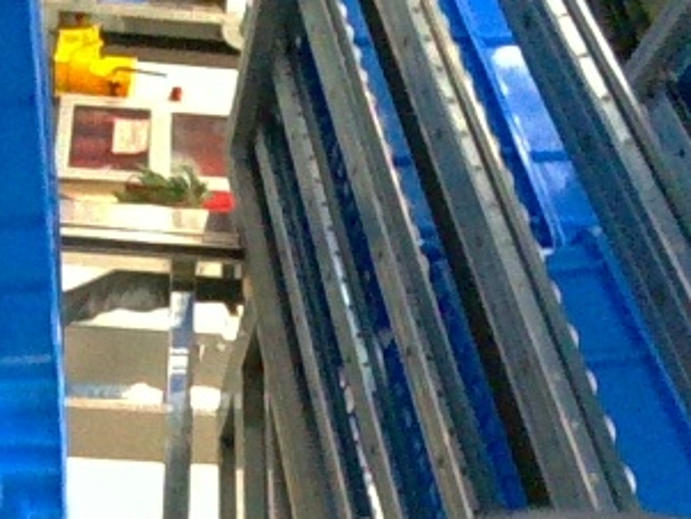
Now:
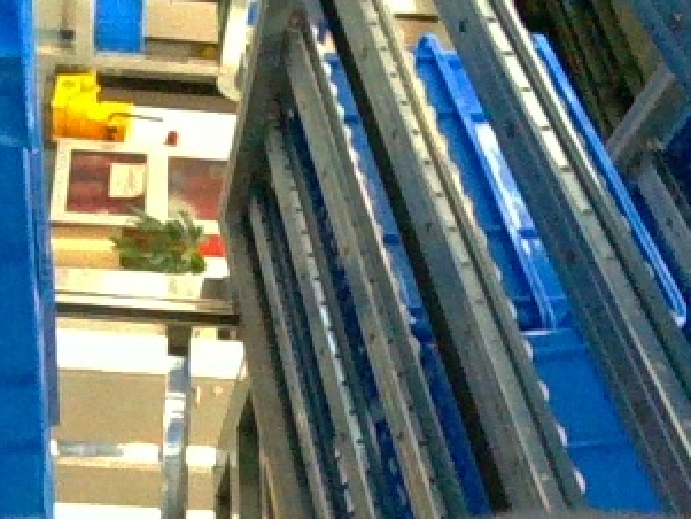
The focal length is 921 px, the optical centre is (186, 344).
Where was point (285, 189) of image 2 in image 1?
[292, 115]
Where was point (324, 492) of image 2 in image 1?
[330, 420]
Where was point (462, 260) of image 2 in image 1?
[474, 164]
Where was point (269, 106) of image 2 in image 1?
[277, 32]
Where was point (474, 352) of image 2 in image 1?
[484, 258]
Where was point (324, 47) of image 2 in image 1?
out of view
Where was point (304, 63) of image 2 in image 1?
out of view
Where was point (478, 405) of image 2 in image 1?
[490, 312]
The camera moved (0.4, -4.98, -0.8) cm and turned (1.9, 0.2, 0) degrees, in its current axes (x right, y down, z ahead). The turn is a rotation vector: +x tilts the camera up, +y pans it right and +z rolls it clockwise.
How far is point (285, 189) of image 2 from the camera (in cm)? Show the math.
Same point in image 1: (292, 115)
Lens distortion: small
Corrected for the turn = (292, 115) rotated by (-1.9, -0.2, 0) degrees = (288, 147)
Disparity in y = 147 - 189 = -42 px
Pixels from centre = 147 - 344 = -197 px
Depth = (focal length * move down - pixels from centre * move ahead) / disparity = (921 * (-4.98) - (-197) * (-0.8)) / (-42) = (-4586.58 - 157.6) / (-42) = -4744.18 / (-42) = 113.0 cm
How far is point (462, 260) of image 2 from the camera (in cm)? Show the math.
Same point in image 1: (474, 164)
Lens distortion: small
Corrected for the turn = (474, 164) rotated by (-1.9, -0.2, 0) degrees = (469, 196)
Disparity in y = 196 - 260 = -64 px
Pixels from centre = 196 - 344 = -148 px
Depth = (focal length * move down - pixels from centre * move ahead) / disparity = (921 * (-4.98) - (-148) * (-0.8)) / (-64) = (-4586.58 - 118.4) / (-64) = -4704.98 / (-64) = 73.5 cm
